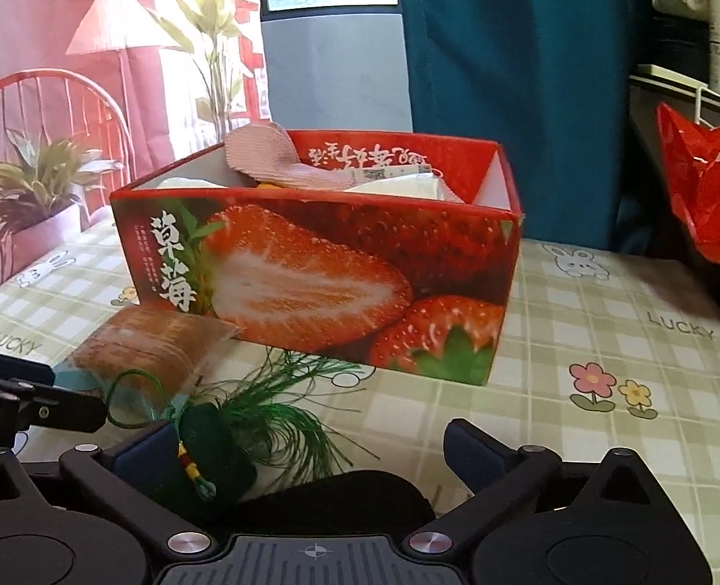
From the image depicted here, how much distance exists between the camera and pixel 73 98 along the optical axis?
50.2 centimetres

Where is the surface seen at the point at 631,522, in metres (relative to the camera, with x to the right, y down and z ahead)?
(0.051, 0.039, 0.053)

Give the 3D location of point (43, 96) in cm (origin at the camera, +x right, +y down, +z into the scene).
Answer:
(-47.4, -32.4, 44.4)

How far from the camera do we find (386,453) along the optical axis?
0.763ft

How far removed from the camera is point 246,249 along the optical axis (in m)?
0.272

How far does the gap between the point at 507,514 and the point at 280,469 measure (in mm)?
183

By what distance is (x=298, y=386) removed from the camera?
28.1 centimetres

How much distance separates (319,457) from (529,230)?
1.421 feet

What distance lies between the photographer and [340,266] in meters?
0.258

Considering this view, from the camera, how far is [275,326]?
0.992ft

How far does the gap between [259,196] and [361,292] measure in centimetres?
8.8

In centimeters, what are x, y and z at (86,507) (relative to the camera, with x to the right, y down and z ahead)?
(-5.4, 4.3, 6.0)

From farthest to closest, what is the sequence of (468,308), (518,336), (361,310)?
1. (518,336)
2. (361,310)
3. (468,308)

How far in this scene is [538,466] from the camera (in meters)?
0.081

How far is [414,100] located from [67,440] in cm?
52.6

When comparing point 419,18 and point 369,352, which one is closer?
point 369,352

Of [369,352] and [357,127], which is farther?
[357,127]

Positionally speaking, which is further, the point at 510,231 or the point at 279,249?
the point at 279,249

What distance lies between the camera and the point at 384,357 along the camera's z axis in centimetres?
28.8

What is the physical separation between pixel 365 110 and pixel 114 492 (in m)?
2.081

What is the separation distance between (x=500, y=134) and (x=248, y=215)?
35.9cm

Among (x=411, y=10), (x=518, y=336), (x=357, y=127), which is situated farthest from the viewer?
(x=357, y=127)

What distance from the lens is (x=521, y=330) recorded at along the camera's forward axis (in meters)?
0.334
